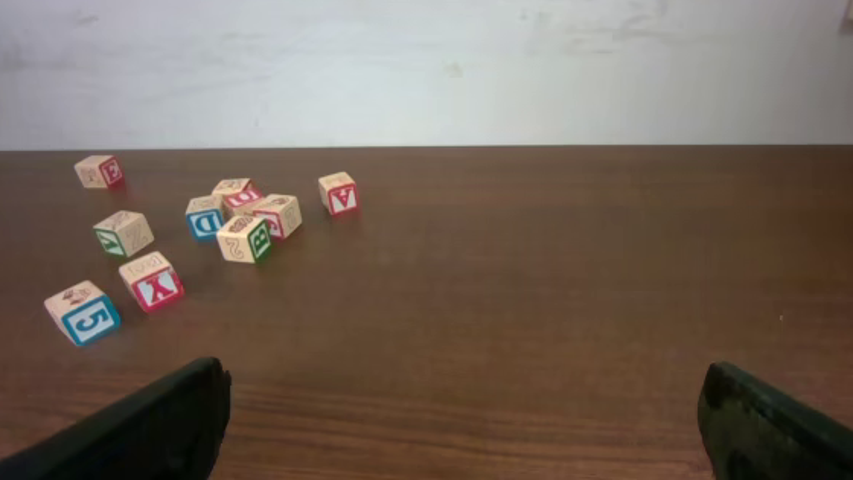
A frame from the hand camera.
The pretzel block at (277,211) right or left of gripper?
Left
Which lateral direction increases the gripper's distance from the cube at (81,310)?
Right
Moving forward 80 centimeters, would the gripper's fingertips go farther than the pretzel block at (277,211)?
Yep
